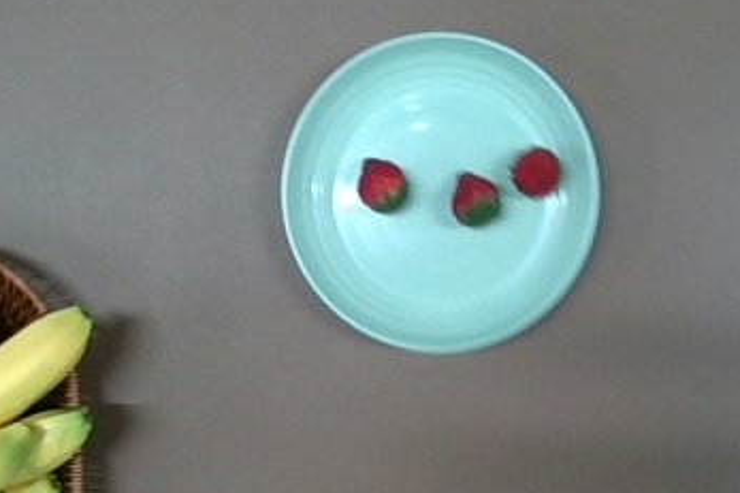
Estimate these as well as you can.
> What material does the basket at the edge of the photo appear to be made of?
The basket appears to be made of woven wicker.
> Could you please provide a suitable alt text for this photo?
An overhead view of three strawberries on a light turquoise plate, with a basket of bananas partly visible at the lower left.
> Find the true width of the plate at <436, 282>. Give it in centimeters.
roughly 20.1 cm
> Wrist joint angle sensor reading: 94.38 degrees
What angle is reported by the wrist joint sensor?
The wrist joint sensor reports an angle of 94.38 degrees.
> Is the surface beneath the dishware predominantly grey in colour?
Yes, the surface is predominantly grey.
